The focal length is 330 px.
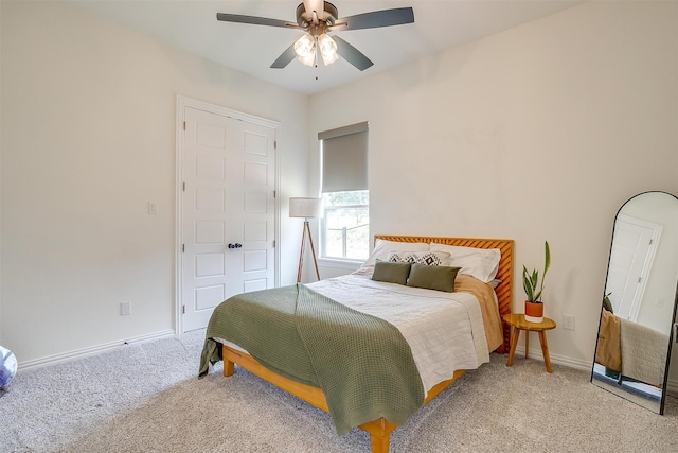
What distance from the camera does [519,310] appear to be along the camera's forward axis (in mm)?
2969

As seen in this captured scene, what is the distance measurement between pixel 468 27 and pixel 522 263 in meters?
2.18

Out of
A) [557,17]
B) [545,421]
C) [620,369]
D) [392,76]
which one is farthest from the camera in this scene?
[392,76]

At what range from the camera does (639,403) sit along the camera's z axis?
211 centimetres

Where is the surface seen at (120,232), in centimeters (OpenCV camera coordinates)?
(-200, 6, 300)

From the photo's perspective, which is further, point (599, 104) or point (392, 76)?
point (392, 76)

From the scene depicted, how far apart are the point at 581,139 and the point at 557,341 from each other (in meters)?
1.68

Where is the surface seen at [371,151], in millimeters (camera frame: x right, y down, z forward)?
(394, -917, 4000)

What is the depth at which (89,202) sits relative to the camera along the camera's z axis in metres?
2.83

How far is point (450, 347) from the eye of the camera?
2.05 metres

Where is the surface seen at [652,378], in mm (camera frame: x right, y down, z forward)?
(2019, 977, 2117)

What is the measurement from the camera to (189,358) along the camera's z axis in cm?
282

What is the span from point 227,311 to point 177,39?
8.81ft

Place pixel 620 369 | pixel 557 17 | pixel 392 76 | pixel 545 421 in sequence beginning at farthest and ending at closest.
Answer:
pixel 392 76 → pixel 557 17 → pixel 620 369 → pixel 545 421

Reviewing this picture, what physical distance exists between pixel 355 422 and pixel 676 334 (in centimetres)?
223

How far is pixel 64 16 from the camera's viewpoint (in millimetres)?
2703

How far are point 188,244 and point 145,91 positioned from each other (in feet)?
5.05

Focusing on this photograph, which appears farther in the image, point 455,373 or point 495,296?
point 495,296

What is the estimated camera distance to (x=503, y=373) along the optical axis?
2.52 m

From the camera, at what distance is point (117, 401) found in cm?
211

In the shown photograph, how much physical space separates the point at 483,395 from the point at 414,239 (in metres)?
1.72

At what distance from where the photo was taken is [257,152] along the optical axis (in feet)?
13.4
